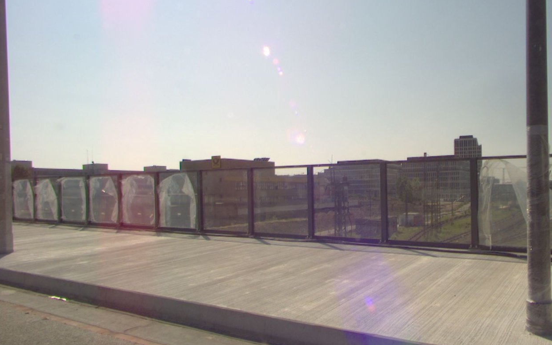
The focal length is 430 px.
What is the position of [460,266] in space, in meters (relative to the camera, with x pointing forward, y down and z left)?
(6.90, 1.51, -3.09)

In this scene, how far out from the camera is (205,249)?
9.87 metres

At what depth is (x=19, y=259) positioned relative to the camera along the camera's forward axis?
947 cm

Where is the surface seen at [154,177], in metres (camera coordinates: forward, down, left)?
(14.81, 0.18, 3.91)

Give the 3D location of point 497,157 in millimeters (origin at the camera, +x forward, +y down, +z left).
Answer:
(8155, -292, -4385)

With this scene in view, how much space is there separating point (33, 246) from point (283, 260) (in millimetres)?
6861

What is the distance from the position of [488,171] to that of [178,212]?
9402mm

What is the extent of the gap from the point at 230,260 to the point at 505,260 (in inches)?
200

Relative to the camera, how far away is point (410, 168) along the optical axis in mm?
9168

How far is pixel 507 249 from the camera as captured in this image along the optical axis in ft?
26.2

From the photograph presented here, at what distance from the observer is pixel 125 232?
1380 centimetres

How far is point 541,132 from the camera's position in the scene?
3.80 meters

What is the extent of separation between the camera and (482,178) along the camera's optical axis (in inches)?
327

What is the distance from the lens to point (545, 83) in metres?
3.82

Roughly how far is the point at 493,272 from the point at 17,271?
829 cm

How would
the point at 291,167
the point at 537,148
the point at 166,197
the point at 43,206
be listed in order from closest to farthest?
the point at 537,148 < the point at 291,167 < the point at 166,197 < the point at 43,206

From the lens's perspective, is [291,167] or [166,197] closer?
[291,167]

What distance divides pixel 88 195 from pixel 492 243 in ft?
46.8

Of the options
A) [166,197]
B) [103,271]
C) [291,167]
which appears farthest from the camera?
[166,197]

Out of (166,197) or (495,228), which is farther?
(166,197)

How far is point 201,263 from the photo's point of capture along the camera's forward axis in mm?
8122

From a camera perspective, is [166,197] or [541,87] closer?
[541,87]

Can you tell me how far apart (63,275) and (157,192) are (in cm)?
697
